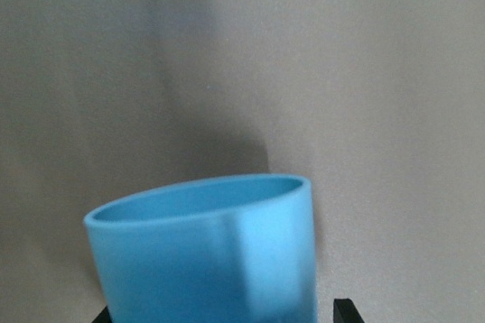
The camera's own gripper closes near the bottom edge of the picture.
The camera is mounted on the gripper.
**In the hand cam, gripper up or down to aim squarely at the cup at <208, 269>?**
up

